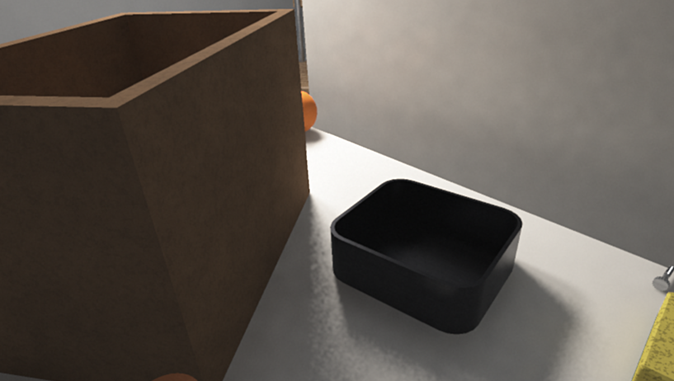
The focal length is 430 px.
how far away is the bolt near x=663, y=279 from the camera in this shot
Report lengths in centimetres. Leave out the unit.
37.6
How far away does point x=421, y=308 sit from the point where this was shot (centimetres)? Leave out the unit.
35.5
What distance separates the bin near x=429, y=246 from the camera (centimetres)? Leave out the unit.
44.5
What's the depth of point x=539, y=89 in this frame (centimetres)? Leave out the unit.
56.8
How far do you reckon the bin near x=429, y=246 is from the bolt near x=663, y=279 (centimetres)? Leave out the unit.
20.2
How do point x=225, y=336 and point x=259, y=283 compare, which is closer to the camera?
point x=225, y=336
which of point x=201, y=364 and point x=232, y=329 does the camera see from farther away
point x=232, y=329
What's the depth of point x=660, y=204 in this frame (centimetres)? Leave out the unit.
51.1
